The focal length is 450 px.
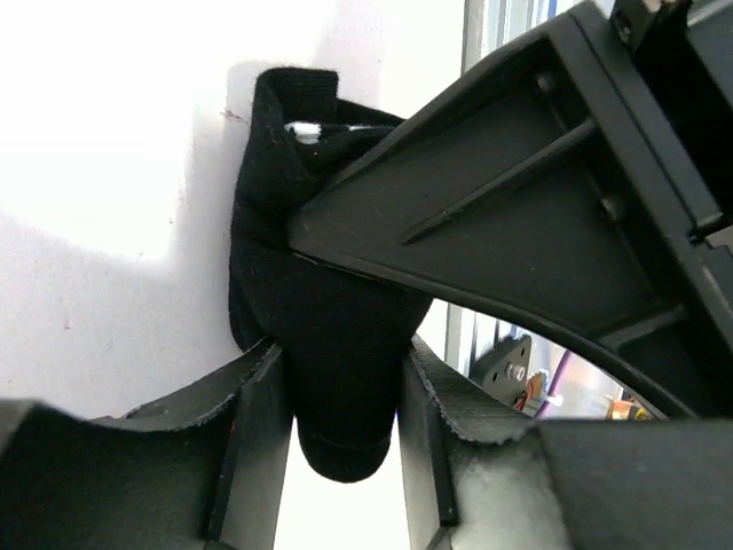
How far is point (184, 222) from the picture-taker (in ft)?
0.394

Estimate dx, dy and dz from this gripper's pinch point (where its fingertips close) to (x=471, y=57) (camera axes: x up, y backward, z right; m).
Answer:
(0.117, -0.052, 0.054)

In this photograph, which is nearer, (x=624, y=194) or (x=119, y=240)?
(x=624, y=194)

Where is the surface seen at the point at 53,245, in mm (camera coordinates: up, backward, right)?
(7, -98, -69)

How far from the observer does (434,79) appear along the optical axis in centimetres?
18.5

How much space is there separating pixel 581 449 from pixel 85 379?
0.116m

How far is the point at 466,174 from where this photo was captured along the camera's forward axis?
0.102 m

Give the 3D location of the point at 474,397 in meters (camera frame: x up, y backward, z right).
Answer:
(-0.023, -0.086, 0.021)

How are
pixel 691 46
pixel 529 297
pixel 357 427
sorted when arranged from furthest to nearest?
1. pixel 357 427
2. pixel 529 297
3. pixel 691 46

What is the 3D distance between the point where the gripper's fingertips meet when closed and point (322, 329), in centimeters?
3.1

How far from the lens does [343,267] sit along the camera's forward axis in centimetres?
11.4

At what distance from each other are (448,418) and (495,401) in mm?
17

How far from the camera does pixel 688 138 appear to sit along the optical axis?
0.278 feet

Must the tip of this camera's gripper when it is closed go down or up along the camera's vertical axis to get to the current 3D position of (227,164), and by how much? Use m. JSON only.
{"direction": "up", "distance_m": 0.049}

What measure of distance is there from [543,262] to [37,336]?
0.374 ft

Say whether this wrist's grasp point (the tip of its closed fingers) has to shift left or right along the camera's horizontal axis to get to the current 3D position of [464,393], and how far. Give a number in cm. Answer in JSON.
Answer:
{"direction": "right", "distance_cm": 2.5}

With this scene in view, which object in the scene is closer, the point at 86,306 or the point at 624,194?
the point at 624,194

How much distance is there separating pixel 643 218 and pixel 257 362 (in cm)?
8.5

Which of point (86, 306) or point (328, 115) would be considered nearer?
point (86, 306)

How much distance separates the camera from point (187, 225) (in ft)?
0.396

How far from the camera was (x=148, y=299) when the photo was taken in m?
0.118

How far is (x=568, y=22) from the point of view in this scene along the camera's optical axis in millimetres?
86

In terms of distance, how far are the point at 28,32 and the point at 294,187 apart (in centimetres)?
6.0

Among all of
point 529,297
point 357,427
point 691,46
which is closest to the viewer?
point 691,46

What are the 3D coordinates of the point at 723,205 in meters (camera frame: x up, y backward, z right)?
(0.014, -0.084, 0.068)

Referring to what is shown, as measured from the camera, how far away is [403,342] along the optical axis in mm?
122

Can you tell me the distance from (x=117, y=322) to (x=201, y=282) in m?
0.024
